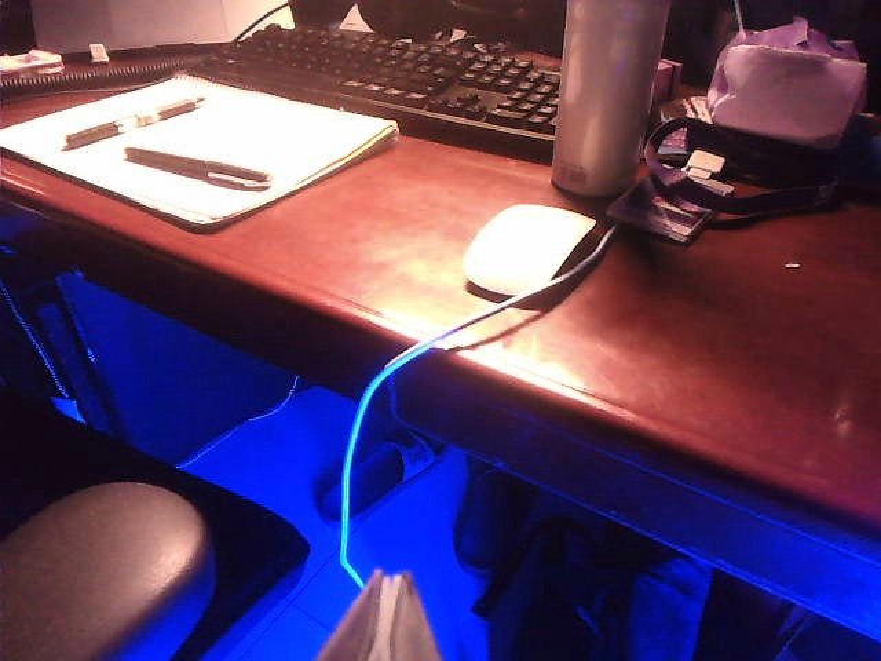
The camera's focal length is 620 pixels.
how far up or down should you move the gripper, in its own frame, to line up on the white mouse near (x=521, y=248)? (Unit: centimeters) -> Move the gripper 6.1 cm down.
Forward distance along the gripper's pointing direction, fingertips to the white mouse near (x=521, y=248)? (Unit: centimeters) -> About 29.5 cm, forward only.
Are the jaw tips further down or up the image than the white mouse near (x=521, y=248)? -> The jaw tips are further down in the image.
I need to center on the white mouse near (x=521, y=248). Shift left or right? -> I'd say right.
